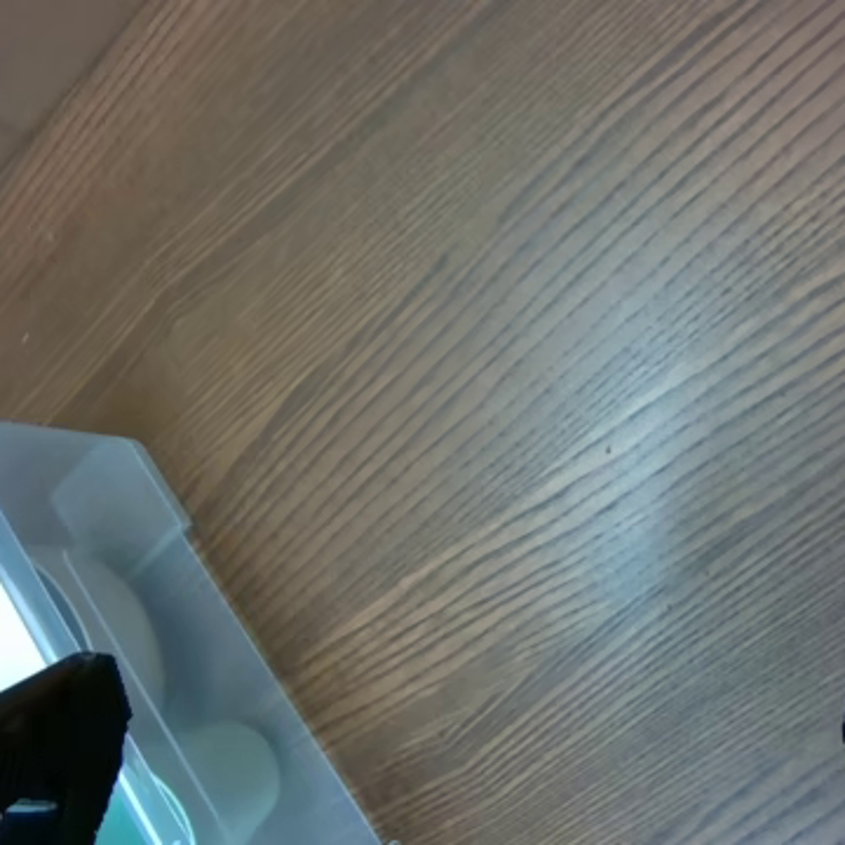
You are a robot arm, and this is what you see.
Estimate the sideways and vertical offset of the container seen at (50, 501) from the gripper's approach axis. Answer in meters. 0.212 m left / 0.122 m down
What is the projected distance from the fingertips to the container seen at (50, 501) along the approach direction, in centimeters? About 25.1 cm
